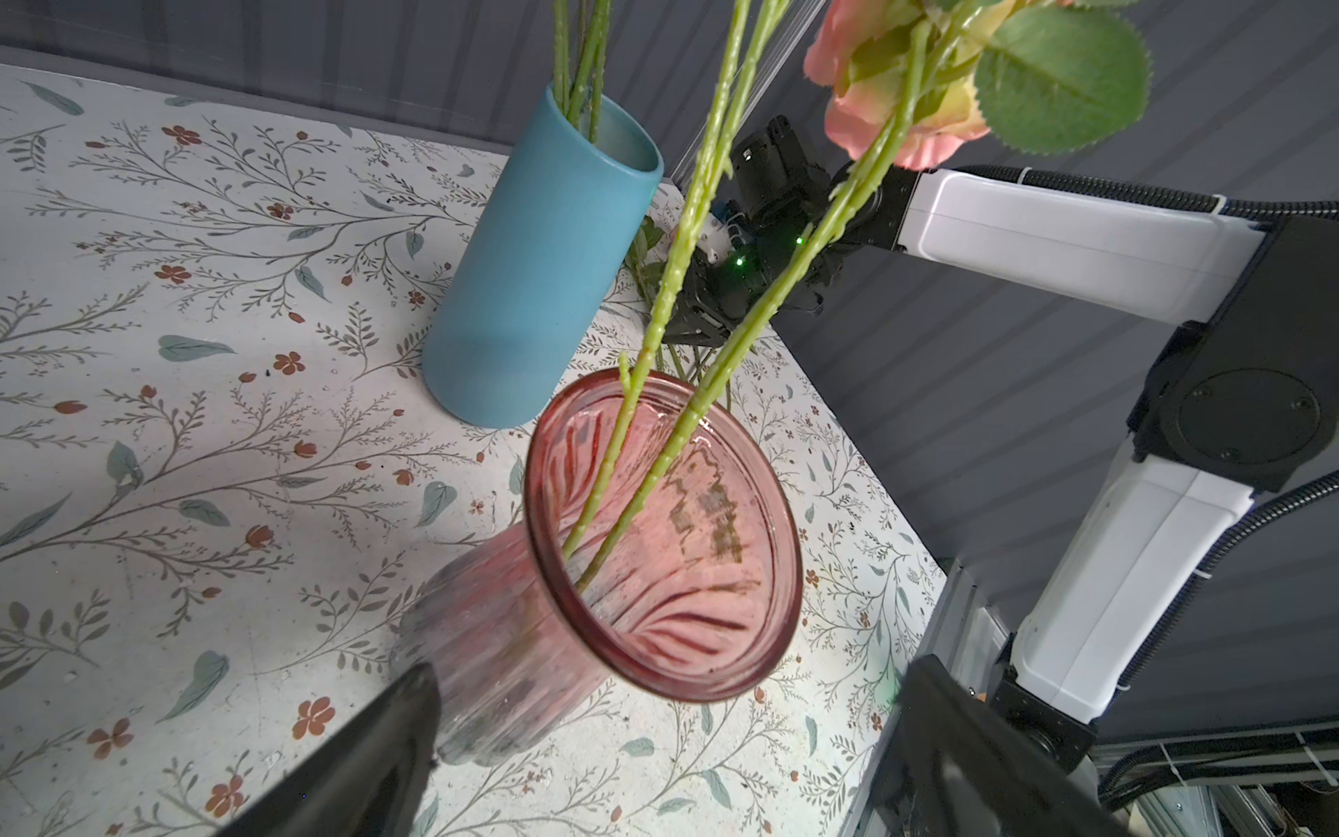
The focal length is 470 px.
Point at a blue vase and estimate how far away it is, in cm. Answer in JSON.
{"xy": [536, 253], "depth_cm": 25.8}
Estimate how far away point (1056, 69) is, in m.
0.12
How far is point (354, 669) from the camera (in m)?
0.25
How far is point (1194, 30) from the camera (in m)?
0.44
